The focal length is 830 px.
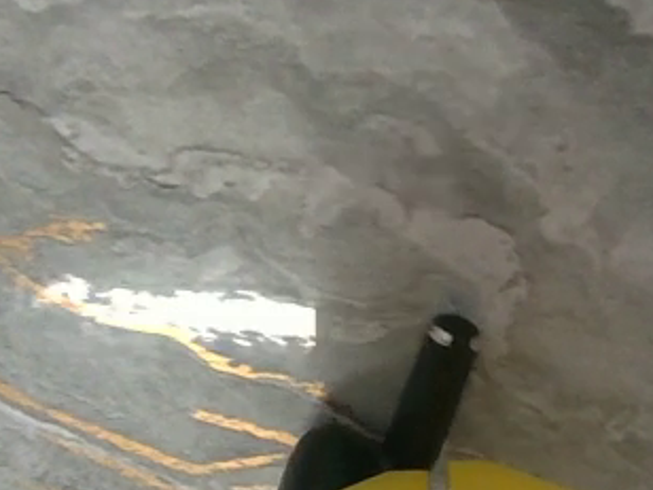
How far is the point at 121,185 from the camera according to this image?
0.094 meters

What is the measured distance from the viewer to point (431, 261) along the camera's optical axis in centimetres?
9.0

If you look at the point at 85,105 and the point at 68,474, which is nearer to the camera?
the point at 85,105

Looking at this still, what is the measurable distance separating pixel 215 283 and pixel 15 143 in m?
0.027

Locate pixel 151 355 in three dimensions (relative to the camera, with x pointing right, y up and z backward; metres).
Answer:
(-0.020, -0.013, -0.103)

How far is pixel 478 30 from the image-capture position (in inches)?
3.09

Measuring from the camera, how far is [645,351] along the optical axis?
88 mm

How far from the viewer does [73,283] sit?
10.1 cm

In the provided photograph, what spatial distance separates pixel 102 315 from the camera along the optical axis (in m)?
0.102

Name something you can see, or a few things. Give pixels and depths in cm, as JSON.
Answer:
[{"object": "black earbud", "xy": [418, 418], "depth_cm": 9.5}]

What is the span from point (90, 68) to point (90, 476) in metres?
0.054

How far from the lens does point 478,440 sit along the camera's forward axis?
9.7 centimetres

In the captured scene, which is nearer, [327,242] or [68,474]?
[327,242]

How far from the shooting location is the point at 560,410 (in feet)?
0.306

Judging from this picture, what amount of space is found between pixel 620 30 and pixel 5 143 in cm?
6.7

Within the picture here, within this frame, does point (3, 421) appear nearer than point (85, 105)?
No

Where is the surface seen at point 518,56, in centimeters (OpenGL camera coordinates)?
(1.9, 1.8, -7.8)

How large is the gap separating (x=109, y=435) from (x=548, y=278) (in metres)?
0.059
